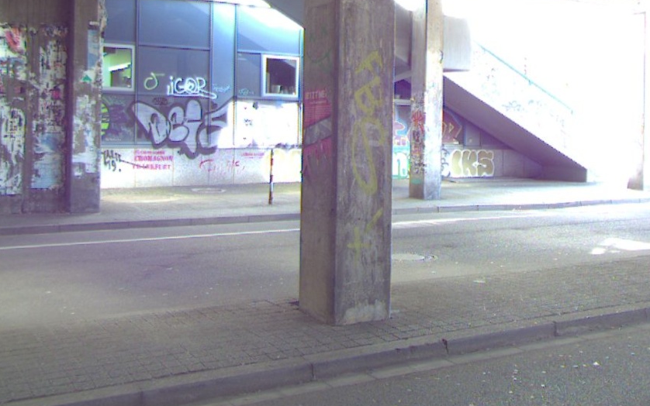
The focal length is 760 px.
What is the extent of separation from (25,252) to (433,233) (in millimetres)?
5299

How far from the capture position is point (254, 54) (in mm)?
17578

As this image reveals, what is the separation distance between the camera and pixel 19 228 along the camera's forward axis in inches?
431

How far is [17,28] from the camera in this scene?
11.8 meters

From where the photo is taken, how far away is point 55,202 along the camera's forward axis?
12.4 meters

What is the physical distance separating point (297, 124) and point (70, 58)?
7.80 meters

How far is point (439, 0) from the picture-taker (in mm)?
16658

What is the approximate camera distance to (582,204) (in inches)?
602

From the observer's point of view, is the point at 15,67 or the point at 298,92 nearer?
the point at 298,92

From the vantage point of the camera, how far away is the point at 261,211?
1285 cm

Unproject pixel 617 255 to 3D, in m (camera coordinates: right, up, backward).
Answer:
(3.11, -0.52, -8.16)

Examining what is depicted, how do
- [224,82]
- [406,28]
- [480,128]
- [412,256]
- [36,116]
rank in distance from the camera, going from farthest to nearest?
[480,128] → [224,82] → [406,28] → [36,116] → [412,256]

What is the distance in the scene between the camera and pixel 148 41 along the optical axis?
16418 mm

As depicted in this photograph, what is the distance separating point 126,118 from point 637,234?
1056cm

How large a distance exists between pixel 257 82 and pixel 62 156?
6410mm

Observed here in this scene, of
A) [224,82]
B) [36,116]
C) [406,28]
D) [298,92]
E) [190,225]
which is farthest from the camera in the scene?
[224,82]

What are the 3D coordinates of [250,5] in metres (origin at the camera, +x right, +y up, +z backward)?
(-1.75, 4.43, -17.52)

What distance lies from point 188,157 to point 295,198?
39.3 ft

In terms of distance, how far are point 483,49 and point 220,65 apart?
805 centimetres

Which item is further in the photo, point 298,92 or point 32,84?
point 32,84

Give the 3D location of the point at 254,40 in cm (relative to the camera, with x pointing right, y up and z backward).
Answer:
(-165, 367, -1767)

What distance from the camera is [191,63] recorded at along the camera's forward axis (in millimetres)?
16956
